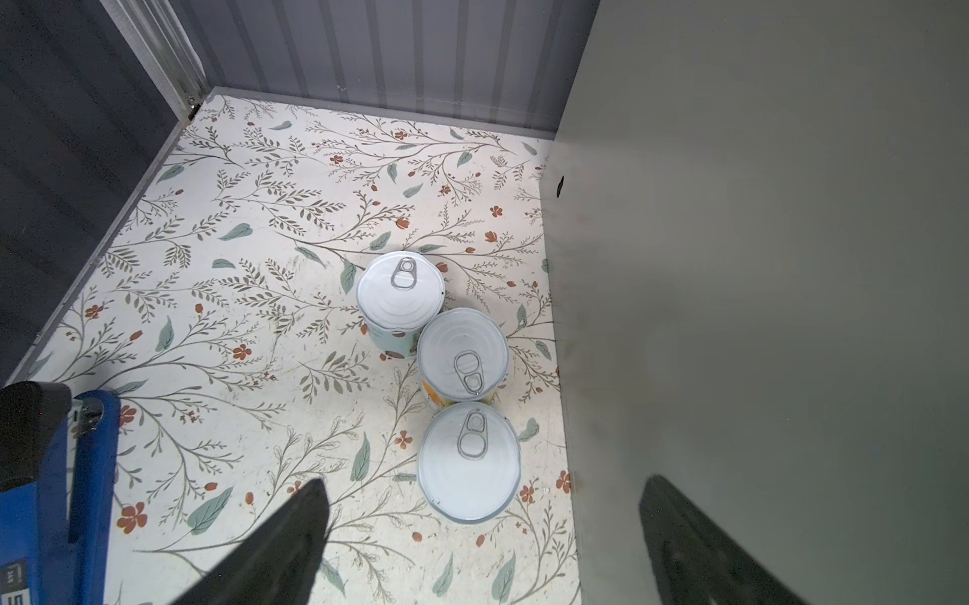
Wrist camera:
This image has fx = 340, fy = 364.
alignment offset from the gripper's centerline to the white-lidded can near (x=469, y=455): 0.01 m left, 0.11 m down.
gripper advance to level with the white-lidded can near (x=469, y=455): 0.11 m.
